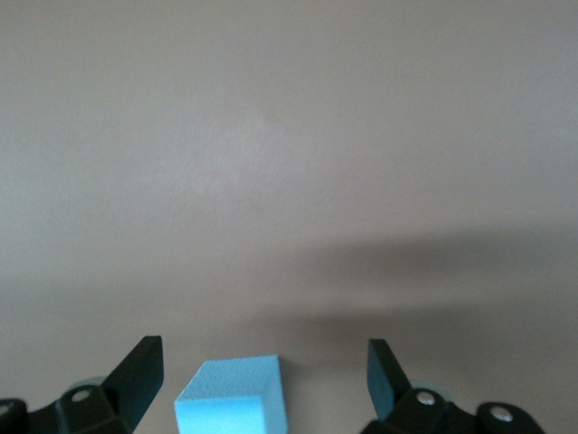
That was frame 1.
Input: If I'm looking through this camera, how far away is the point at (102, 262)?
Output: The depth is 11.4 inches.
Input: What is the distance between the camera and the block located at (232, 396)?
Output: Maybe 8.7 inches.
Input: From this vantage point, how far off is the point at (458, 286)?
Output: I'd estimate 10.1 inches.
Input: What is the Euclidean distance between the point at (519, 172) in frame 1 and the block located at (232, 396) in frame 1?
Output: Around 9.8 inches.
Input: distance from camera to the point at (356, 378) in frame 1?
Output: 10.6 inches, roughly.
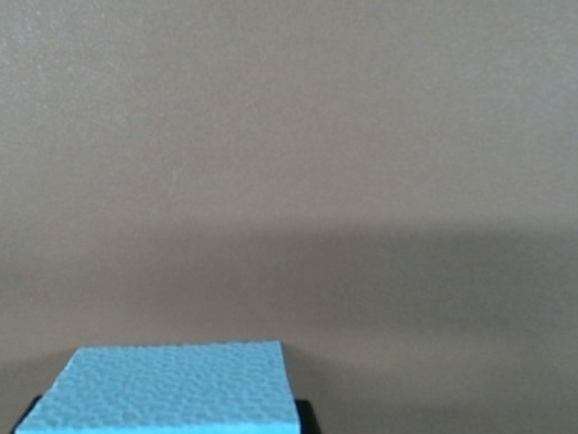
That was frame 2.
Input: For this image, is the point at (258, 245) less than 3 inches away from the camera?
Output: no
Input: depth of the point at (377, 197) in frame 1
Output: Maybe 10.2 inches.
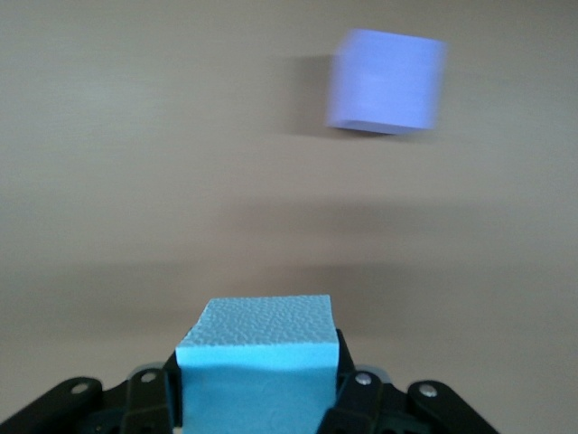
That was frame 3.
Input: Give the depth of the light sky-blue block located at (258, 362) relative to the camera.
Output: About 5.0 inches.
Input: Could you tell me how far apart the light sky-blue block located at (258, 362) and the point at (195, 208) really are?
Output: Around 7.9 inches.
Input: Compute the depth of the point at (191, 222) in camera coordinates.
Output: That's 12.0 inches.
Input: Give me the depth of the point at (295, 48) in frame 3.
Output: Roughly 11.4 inches.
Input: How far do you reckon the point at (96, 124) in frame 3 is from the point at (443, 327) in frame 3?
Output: Around 14.5 inches, point to point.
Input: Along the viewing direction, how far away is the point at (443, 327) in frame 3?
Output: The camera is 13.6 inches from the point at (443, 327) in frame 3.
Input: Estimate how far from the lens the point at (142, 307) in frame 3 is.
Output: About 12.3 inches from the camera.
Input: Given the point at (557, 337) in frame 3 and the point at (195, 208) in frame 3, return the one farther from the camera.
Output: It would be the point at (557, 337) in frame 3.
